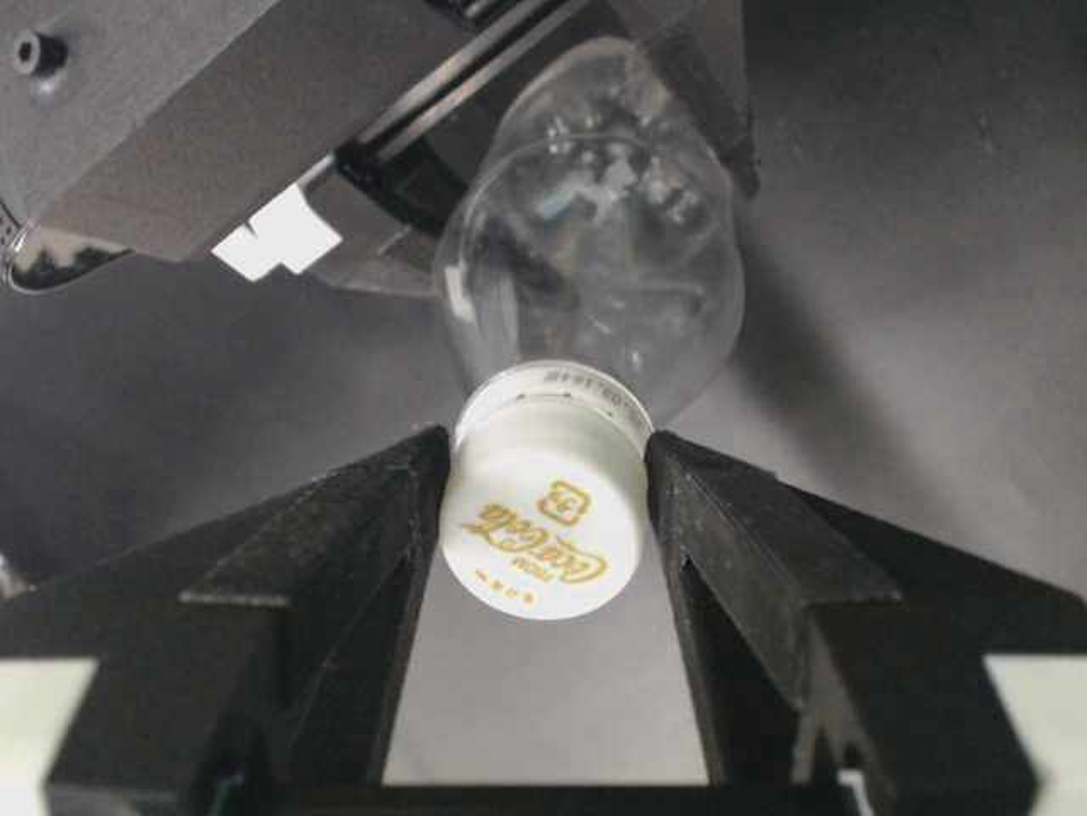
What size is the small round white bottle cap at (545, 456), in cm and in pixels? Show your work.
Physical size ≈ 3.8 cm
Edges: (543, 619), (547, 361)
Size in the image = √((547 − 543)² + (619 − 361)²) = 258 px
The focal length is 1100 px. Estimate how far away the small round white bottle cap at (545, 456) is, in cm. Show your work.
Depth = focal length × physical size / size in the image = 1100 × 3.8 / 258 = 16.2 cm
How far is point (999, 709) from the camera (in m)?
0.08
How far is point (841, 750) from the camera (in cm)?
8.1
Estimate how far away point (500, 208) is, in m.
0.22
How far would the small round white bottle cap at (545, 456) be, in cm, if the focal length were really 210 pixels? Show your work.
Depth = focal length × physical size / size in the image = 210 × 3.8 / 258 = 3.1 cm
